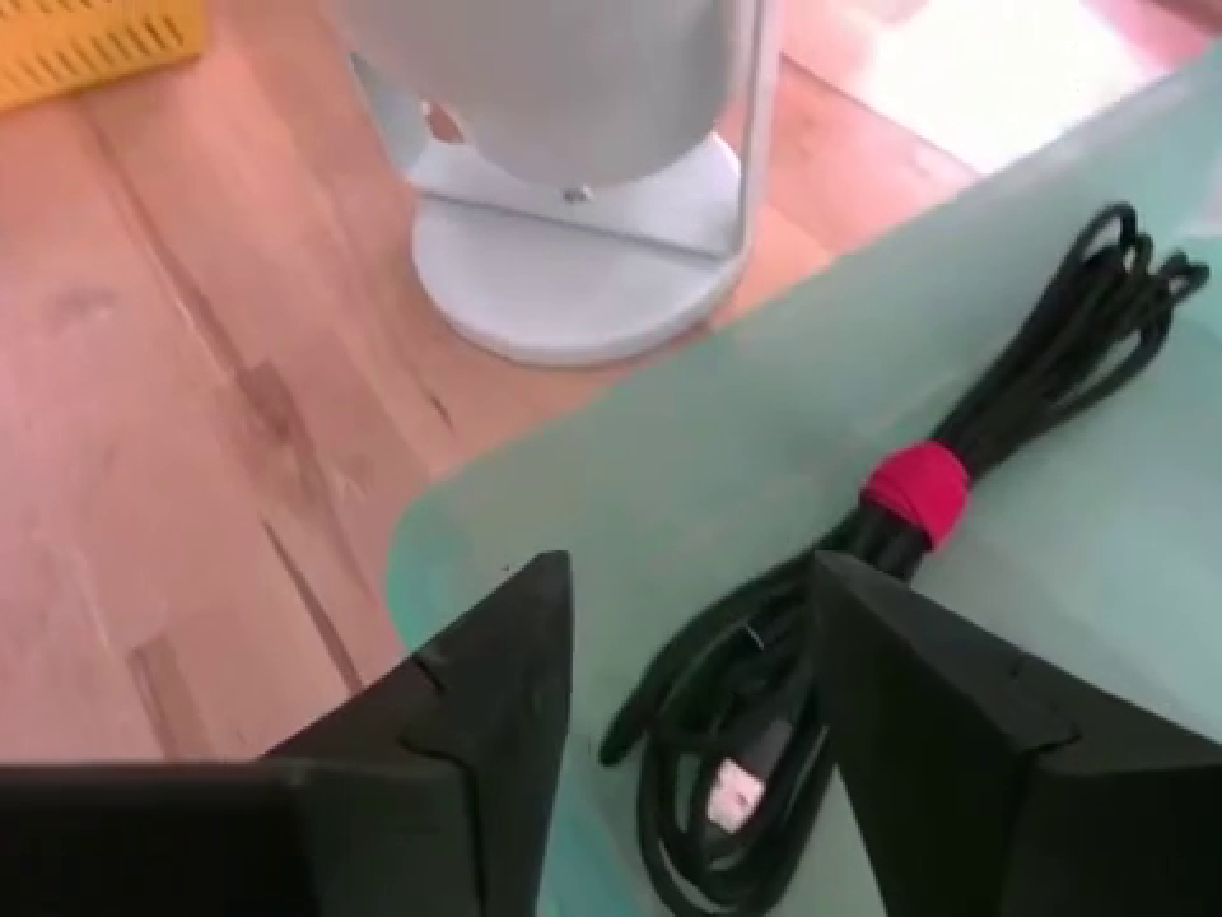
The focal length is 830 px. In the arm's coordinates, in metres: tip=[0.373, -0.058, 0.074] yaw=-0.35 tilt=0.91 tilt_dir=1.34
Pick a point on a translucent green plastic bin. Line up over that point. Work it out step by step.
Translucent green plastic bin: pixel (1200, 548)
Spot straight below the gripper: (731, 717)
Offset right in the picture: about 0.110 m
Offset up in the picture: about 0.039 m
Picture right, in the arm's axes = (cos(yaw), sin(yaw)) = (cos(-0.35), sin(-0.35)) = (0.939, -0.343)
Picture up, in the arm's axes = (-sin(yaw), cos(yaw)) = (0.343, 0.939)
Move = offset right * picture right + offset up * picture up = 0.110 * (0.939, -0.343) + 0.039 * (0.343, 0.939) = (0.117, -0.001) m
Target = tip + move = (0.373, -0.058) + (0.117, -0.001) = (0.490, -0.059) m
Length of the move = sqrt(0.117^2 + (-0.001)^2) = 0.117 m
Lined up before moving (within 0.02 m)? 0.117 >= 0.02, so no
